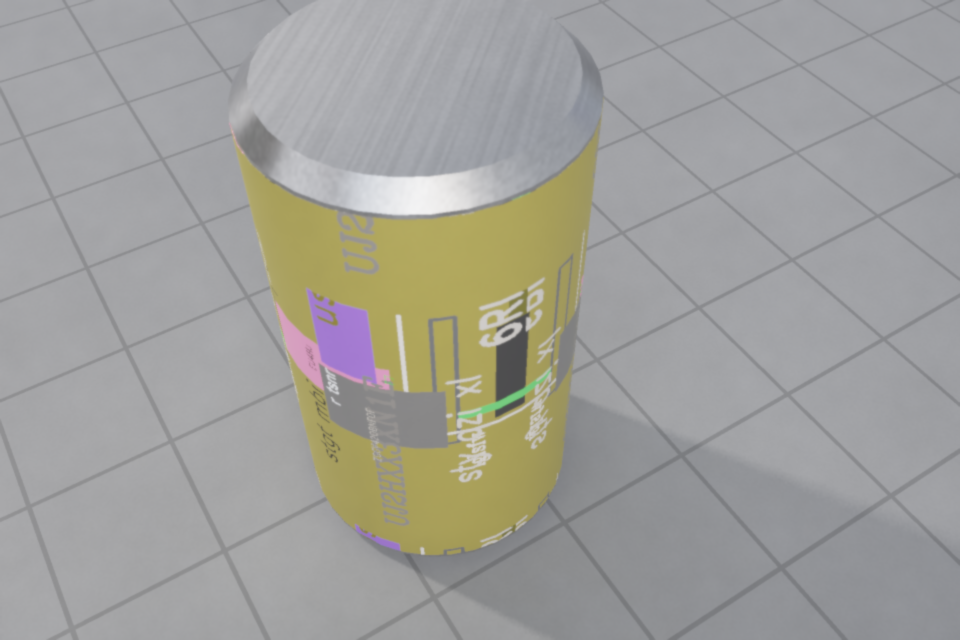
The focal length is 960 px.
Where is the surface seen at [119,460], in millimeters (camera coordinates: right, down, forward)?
(-97, 38, 259)

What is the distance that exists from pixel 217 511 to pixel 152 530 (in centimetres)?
1.6

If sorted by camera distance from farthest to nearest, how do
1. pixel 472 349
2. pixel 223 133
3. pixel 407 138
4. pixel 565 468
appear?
pixel 223 133 → pixel 565 468 → pixel 472 349 → pixel 407 138

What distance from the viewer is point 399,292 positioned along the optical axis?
0.16 metres

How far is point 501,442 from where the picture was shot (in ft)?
0.67

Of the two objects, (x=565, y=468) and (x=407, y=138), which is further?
(x=565, y=468)

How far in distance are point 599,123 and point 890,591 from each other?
14.4 cm

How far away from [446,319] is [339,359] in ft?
0.09

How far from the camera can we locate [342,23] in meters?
0.18

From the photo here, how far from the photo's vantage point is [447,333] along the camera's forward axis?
0.563 feet

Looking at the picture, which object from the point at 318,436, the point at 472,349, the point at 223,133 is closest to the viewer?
the point at 472,349

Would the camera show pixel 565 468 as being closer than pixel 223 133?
Yes

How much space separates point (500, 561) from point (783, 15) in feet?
0.89

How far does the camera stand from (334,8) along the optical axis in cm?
18.0

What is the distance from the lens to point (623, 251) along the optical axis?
309 mm

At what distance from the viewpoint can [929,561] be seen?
0.24 m

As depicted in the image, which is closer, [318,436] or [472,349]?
[472,349]

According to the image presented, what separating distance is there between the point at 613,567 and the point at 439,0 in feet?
0.46

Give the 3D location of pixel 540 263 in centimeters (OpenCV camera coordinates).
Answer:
(1.1, -1.0, 16.9)

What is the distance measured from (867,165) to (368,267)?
0.24m

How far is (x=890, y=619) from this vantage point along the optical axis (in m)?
0.23

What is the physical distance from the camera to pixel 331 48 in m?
0.17

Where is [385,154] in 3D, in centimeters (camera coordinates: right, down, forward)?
(-1.5, -2.6, 15.2)
